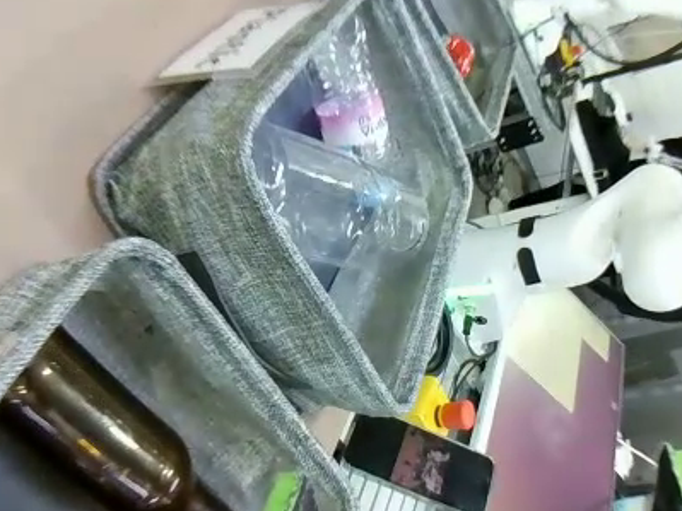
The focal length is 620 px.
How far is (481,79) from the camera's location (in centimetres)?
76.4

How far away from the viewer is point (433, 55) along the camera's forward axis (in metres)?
0.55

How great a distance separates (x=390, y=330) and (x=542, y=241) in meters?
0.46

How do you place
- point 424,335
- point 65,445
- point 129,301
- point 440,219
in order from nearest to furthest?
point 65,445, point 129,301, point 424,335, point 440,219

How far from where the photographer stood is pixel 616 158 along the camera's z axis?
2.06 metres

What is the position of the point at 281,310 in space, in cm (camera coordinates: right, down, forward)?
(-3.2, 2.9, 32.9)

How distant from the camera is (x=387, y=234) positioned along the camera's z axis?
550mm

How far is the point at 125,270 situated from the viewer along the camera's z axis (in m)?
0.27

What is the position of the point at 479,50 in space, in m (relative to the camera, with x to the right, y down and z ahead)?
(0.190, -0.290, 0.823)

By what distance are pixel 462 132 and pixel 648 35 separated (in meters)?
2.02

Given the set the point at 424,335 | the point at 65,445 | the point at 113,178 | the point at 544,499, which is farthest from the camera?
the point at 544,499

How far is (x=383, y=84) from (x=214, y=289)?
0.928ft

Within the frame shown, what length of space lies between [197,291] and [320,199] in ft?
0.80

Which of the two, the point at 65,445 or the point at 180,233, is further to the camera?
the point at 180,233

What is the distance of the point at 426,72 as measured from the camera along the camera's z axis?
20.42 inches

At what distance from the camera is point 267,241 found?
30.1 cm

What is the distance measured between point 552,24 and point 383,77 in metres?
1.43

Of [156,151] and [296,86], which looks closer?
[156,151]

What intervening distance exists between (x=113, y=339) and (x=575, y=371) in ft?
3.28

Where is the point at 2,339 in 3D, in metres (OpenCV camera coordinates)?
(-0.125, 0.028, 0.203)

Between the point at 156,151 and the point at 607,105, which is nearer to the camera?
the point at 156,151

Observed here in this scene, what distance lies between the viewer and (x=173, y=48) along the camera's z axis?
0.41 meters

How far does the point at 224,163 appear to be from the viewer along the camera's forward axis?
0.947 feet
